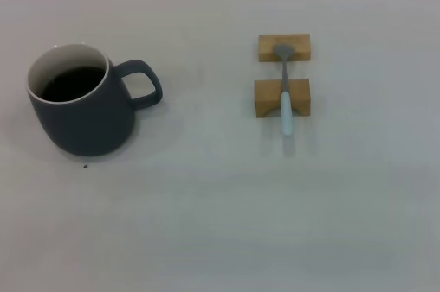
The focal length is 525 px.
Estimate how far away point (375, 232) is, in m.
0.517
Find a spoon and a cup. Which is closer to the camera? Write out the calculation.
Spoon: at (286, 108), depth ≈ 55.1 cm
Cup: at (82, 103), depth ≈ 49.8 cm
Comparison: 49.8 < 55.1
Closer: cup
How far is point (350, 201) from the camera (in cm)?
53.5
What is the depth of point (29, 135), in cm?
58.0
